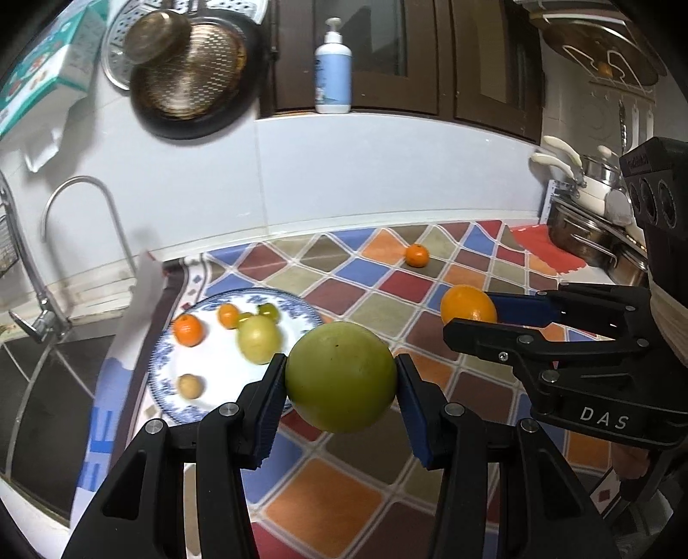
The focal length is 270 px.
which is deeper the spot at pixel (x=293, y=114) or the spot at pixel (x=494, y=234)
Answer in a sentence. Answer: The more distant is the spot at pixel (x=494, y=234).
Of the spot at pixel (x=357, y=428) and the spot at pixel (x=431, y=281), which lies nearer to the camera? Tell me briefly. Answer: Should be the spot at pixel (x=357, y=428).
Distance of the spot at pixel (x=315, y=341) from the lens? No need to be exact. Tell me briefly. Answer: About 10 cm.
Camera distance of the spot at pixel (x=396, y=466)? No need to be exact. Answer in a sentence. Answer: Its depth is about 18 cm.
